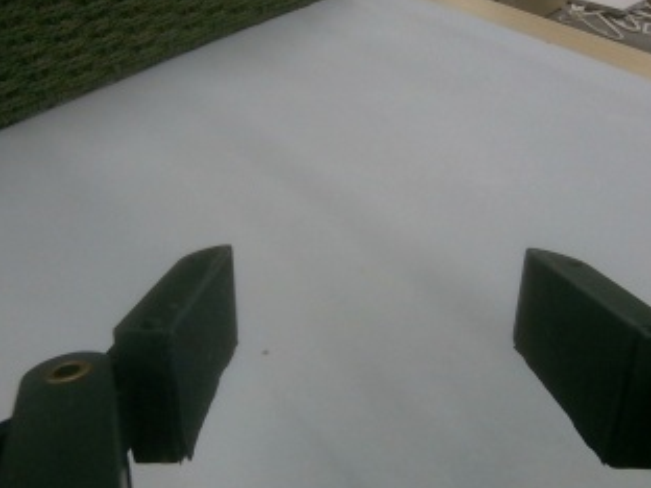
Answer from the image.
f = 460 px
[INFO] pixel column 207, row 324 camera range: 8.3 cm
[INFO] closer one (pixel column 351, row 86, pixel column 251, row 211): Pixel column 251, row 211
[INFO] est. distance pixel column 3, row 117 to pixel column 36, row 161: 5.2 cm
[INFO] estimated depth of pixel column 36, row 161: 29.9 cm
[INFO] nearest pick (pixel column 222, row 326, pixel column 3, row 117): Pixel column 222, row 326
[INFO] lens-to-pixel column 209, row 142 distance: 30.9 cm
